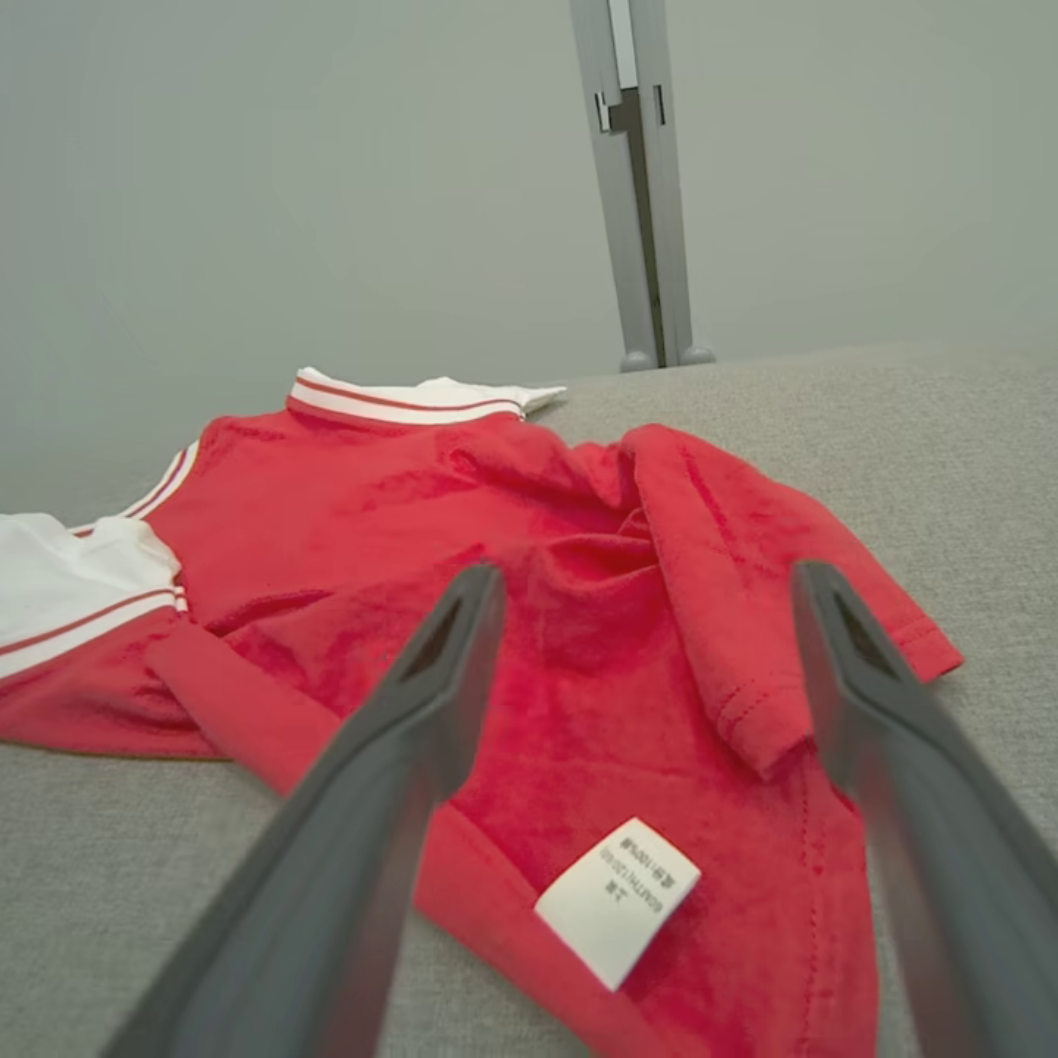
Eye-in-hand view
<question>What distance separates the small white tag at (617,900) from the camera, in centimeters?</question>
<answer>16.1 centimeters.</answer>
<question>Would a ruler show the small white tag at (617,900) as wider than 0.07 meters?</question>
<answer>No.</answer>
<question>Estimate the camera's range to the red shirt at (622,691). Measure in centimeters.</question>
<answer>20.6 centimeters.</answer>
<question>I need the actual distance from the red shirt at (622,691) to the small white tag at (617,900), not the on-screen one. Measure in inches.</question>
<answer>2.3 inches.</answer>
